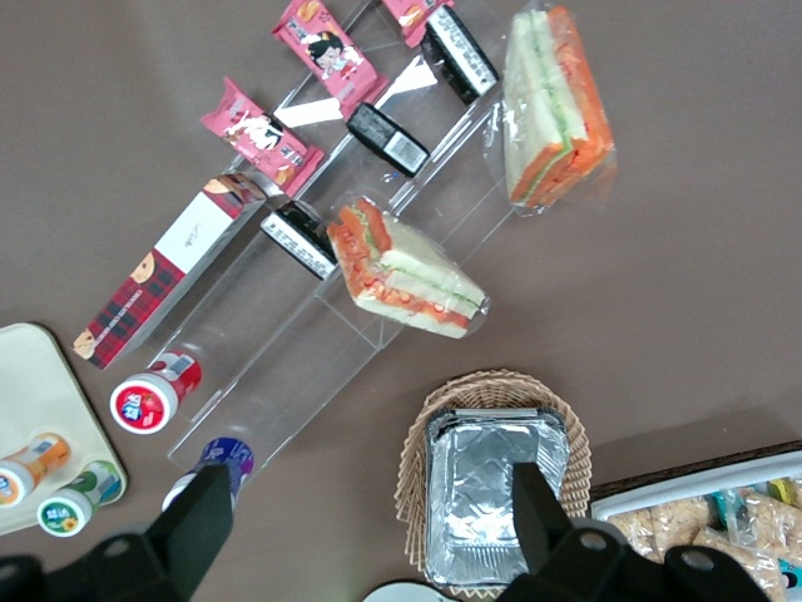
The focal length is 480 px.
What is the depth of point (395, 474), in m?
0.652
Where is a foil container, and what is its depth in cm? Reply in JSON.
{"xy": [495, 482], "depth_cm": 59.5}
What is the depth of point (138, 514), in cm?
67.0
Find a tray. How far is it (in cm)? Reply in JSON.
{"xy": [38, 378], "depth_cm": 61.7}
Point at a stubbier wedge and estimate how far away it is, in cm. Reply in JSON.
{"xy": [401, 269], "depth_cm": 33.0}
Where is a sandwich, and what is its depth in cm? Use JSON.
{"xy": [552, 105], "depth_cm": 32.1}
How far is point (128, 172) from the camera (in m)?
0.555
